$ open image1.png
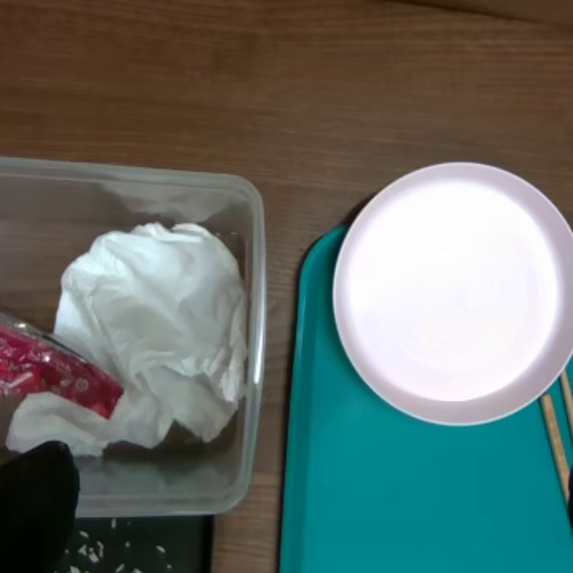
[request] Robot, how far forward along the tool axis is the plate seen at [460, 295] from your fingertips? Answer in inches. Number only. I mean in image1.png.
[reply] 10.9
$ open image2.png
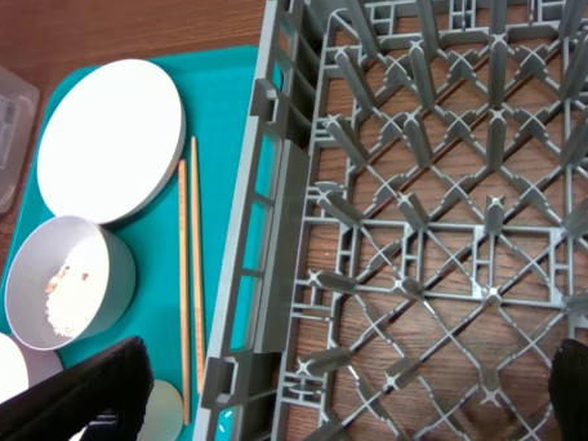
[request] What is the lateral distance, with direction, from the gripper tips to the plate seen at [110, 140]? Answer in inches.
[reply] left 10.1
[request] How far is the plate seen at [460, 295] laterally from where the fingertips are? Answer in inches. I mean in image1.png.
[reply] right 4.0
